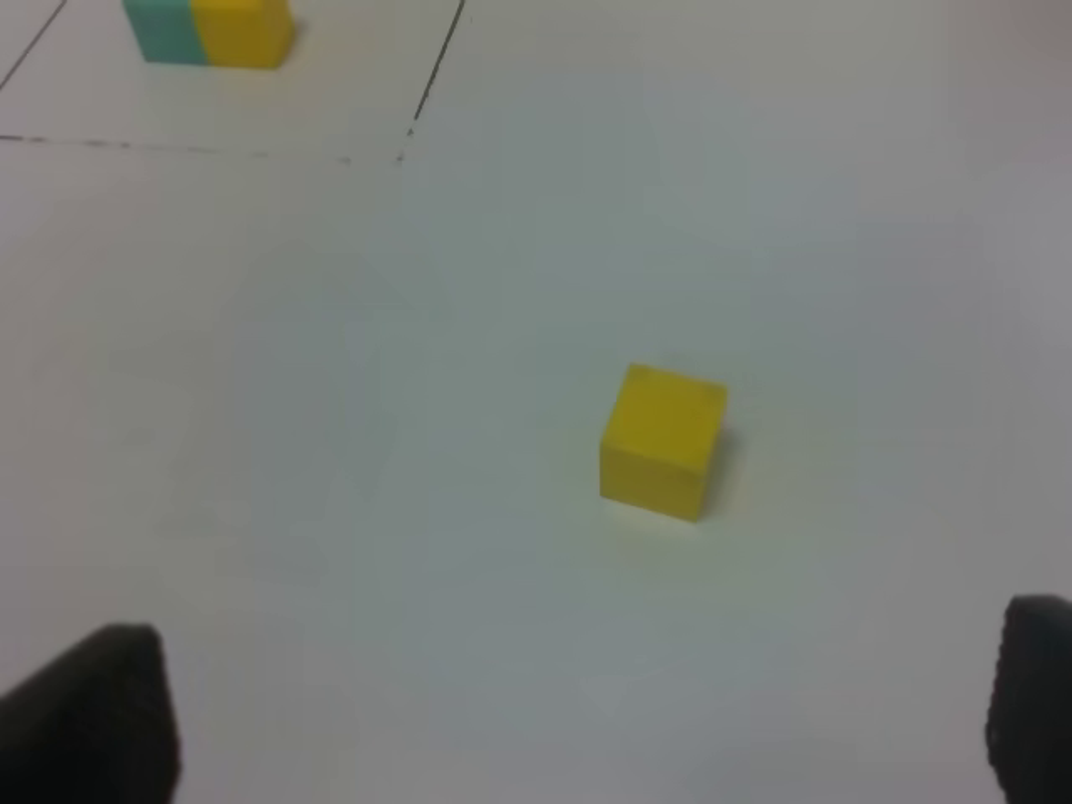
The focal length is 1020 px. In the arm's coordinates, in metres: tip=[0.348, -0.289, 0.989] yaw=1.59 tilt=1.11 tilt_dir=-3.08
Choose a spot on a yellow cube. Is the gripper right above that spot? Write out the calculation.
Yellow cube: pixel (664, 441)
Where the gripper would land: below the picture
Error right in the picture ≈ 0.035 m
Error up in the picture ≈ 0.178 m
Picture right, in the arm's axes = (cos(yaw), sin(yaw)) = (cos(1.59), sin(1.59)) = (-0.019, 1.000)
Picture up, in the arm's axes = (-sin(yaw), cos(yaw)) = (-1.000, -0.019)
Move = error right * picture right + error up * picture up = 0.035 * (-0.019, 1.000) + 0.178 * (-1.000, -0.019) = (-0.179, 0.032) m
Goal = tip + move = (0.348, -0.289) + (-0.179, 0.032) = (0.169, -0.257) m
Distance to move = sqrt((-0.179)^2 + 0.032^2) = 0.182 m
Lined up (within 0.02 m)? 0.182 >= 0.02, so no
